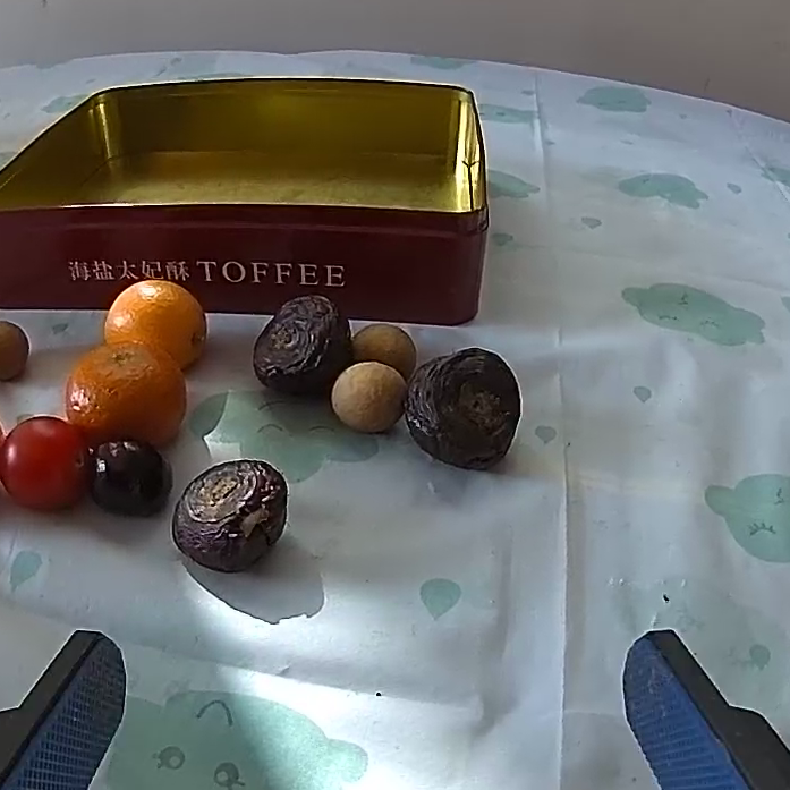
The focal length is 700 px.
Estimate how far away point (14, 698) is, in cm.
16.9
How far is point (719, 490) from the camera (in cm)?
22.7
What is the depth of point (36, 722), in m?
0.08
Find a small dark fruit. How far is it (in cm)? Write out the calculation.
Pixel: (128, 475)
Endpoints: (129, 439), (129, 516)
Span in the image = 516 - 439 = 77 px
True span: about 2.4 cm
Depth = focal length * true span / span in the image = 700 * 2.4 / 77 = 21.8 cm
